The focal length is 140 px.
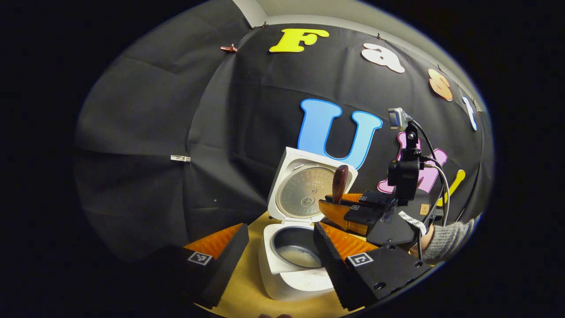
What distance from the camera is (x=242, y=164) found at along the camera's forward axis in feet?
2.19

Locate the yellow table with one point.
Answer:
[247, 287]

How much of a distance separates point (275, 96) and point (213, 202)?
2.221 feet

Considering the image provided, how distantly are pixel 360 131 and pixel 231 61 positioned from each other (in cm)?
73.5

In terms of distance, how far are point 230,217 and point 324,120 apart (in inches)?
29.16

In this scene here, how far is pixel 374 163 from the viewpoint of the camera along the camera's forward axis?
48.1 cm

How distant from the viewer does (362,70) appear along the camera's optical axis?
1.359 feet

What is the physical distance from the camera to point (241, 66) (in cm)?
54.4

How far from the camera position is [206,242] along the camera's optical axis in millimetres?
90

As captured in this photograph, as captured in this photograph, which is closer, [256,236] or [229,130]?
[256,236]

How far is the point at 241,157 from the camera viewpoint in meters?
0.66

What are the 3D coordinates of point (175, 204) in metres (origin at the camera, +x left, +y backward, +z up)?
(0.506, -0.499, -0.227)

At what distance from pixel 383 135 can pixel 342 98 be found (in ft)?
0.77

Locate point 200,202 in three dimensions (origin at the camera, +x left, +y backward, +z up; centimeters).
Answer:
(43.4, -62.6, -24.2)

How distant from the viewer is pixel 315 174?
36.3cm

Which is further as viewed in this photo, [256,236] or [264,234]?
[256,236]

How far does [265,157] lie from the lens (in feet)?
2.04

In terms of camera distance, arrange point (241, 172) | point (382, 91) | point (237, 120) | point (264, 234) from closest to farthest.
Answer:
point (264, 234) → point (382, 91) → point (237, 120) → point (241, 172)

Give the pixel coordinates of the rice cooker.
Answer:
(295, 265)
